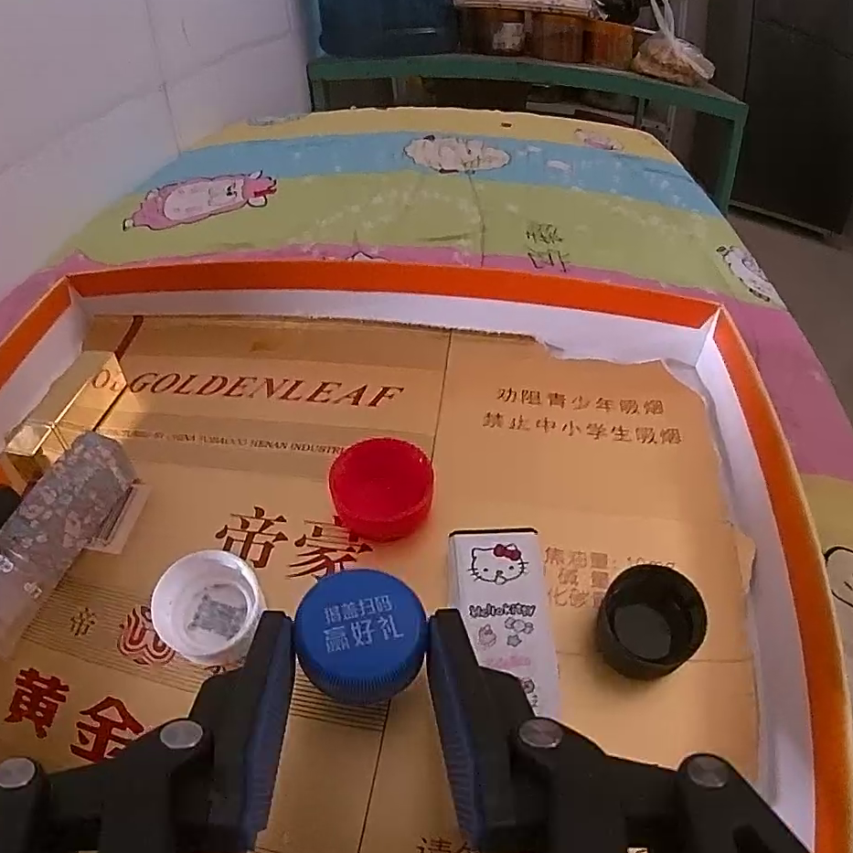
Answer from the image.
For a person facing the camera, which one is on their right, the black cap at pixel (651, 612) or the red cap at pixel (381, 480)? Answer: the red cap
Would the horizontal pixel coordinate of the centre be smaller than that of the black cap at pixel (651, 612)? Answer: yes
